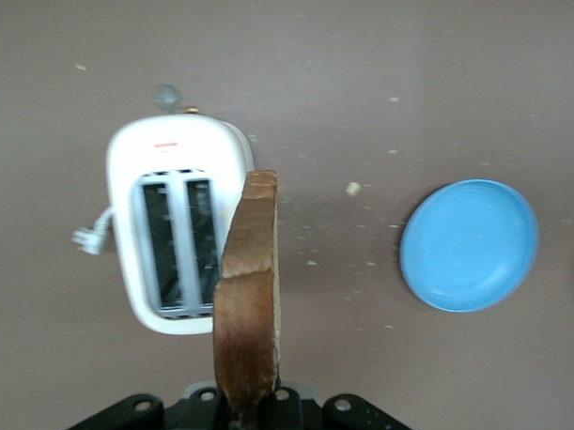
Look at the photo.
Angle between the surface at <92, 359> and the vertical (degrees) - 90 deg
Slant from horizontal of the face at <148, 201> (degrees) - 26 deg
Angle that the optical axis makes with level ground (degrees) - 78 deg
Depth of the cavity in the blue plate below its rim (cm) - 1.8 cm
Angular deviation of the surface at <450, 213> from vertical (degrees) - 86 deg
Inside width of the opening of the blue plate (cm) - 18.9 cm
